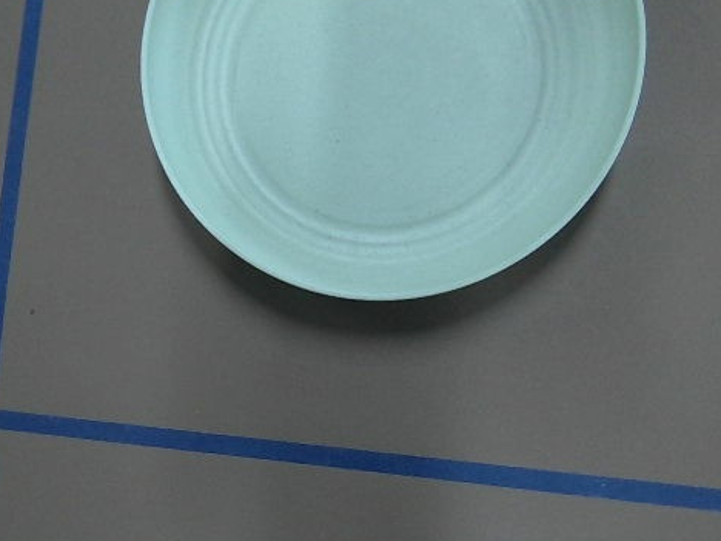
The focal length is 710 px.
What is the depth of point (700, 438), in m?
0.327
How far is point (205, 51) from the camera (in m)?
0.352
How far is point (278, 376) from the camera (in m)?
0.354
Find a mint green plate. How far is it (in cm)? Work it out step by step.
Position in the image: (381, 139)
Opposite edges: (153, 140), (623, 140)
Apparent span = 623 - 153 = 470 px
Actual span ≈ 21.3 cm
Depth = focal length * actual span / apparent span = 710 * 21.3 / 470 = 32.2 cm
